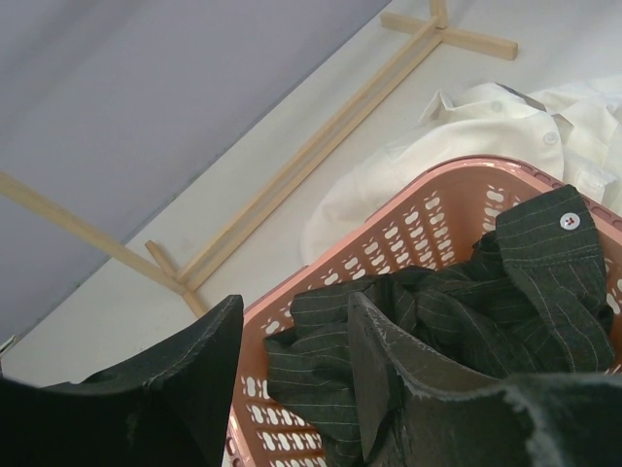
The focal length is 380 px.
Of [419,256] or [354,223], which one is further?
[354,223]

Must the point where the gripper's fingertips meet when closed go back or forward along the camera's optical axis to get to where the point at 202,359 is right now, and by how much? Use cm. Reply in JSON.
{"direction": "back", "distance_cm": 5.8}

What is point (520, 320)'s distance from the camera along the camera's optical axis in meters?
0.291

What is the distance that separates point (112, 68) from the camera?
0.565m

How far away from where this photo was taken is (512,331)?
0.280 meters

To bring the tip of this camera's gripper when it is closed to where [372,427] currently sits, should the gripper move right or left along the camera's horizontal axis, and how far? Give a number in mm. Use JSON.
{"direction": "right", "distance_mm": 22}

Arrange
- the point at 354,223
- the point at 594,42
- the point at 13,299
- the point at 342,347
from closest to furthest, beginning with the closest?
the point at 342,347 → the point at 354,223 → the point at 594,42 → the point at 13,299

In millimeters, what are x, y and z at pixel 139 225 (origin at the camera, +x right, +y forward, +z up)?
(-336, 717, 22)

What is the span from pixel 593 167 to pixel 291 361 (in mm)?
330

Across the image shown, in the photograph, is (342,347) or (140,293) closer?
(342,347)

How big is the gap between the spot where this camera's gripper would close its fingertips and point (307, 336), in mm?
169

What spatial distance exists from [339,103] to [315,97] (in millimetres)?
58

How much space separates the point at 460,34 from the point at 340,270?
0.497 metres

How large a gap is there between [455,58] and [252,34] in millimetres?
348

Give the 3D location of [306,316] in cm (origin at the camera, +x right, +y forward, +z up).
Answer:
(-0.8, 31.5, -6.6)

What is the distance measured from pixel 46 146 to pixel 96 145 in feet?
0.224

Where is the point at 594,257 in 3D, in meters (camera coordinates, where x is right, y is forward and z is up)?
(0.175, 0.235, -0.013)

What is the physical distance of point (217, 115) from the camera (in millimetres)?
701

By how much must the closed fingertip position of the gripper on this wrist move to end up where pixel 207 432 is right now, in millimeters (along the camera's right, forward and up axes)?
(-19, -53, -25)

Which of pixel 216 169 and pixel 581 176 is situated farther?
pixel 216 169

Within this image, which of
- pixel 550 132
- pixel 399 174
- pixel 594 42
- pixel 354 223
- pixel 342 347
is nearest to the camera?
pixel 342 347

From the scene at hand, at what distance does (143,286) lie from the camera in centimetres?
61.5

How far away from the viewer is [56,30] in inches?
19.96

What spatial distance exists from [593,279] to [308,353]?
199 millimetres

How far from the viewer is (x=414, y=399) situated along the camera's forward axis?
2.22 inches

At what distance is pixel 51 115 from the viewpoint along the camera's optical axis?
0.552m

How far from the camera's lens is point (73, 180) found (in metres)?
0.615
